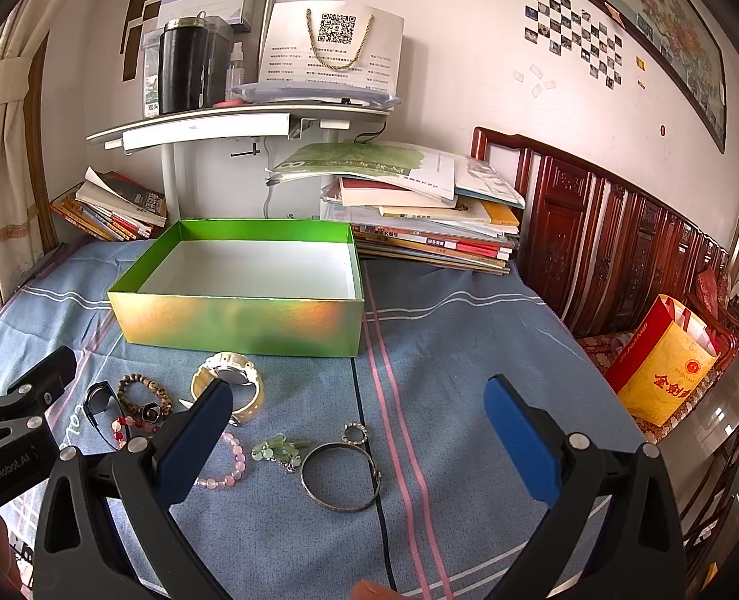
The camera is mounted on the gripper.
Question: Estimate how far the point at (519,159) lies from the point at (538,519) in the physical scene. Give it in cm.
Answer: 75.0 cm

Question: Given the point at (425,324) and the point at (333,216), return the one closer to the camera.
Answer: the point at (425,324)

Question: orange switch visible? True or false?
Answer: false

